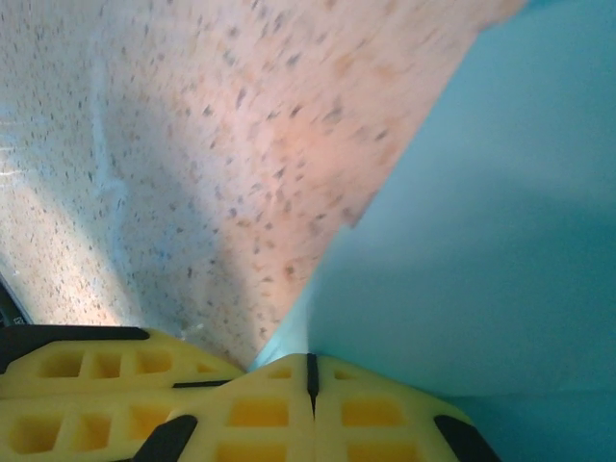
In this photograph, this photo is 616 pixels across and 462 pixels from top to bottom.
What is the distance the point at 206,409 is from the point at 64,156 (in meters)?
0.16

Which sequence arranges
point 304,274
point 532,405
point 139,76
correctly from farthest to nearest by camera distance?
point 139,76 > point 304,274 > point 532,405

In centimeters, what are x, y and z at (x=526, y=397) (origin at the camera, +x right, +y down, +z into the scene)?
(3.6, 2.7, 6.1)

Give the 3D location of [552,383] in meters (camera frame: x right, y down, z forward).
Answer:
(0.038, 0.023, 0.058)

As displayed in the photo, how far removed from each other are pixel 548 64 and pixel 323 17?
3.9cm

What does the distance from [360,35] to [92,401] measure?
0.10 metres

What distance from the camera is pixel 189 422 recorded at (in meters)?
0.06

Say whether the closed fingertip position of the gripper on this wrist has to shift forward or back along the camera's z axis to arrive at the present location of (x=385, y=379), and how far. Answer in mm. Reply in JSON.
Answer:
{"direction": "back", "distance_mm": 18}

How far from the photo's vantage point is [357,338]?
0.08 metres

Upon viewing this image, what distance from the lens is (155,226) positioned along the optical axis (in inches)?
5.21

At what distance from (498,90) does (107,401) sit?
0.11 meters

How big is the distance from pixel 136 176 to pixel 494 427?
12.7 centimetres

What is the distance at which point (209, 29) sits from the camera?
0.293 feet

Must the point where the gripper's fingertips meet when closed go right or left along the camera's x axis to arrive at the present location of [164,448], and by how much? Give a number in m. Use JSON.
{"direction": "left", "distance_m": 0.022}

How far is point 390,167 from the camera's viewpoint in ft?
0.22

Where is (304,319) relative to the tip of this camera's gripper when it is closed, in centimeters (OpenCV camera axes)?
(-0.3, -1.4, 0.0)

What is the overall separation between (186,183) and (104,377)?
6.1 centimetres

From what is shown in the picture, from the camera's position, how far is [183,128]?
0.349 ft

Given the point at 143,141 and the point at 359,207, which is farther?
the point at 143,141

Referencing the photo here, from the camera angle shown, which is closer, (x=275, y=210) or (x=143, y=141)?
(x=275, y=210)

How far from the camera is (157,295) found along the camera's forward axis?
0.15m

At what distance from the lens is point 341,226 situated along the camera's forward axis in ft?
0.26

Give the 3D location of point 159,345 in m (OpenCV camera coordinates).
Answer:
(-0.046, 0.034, 0.116)

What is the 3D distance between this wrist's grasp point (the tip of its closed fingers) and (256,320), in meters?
0.02

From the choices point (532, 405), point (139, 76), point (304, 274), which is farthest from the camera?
point (139, 76)

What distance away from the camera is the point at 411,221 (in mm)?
68
